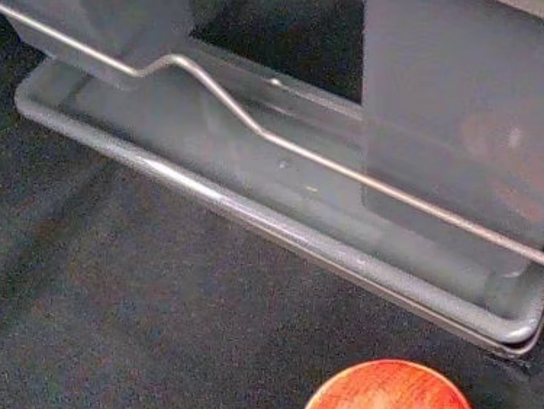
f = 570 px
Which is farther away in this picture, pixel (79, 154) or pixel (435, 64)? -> Pixel (79, 154) sits farther back.
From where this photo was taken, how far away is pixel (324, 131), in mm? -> About 247 mm from the camera.
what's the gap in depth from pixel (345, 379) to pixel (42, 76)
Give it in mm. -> 90 mm, approximately.
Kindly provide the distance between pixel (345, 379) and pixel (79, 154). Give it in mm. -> I'd say 156 mm.
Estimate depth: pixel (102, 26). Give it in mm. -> It's roughly 196 mm from the lens.
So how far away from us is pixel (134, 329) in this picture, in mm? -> I'd say 223 mm.
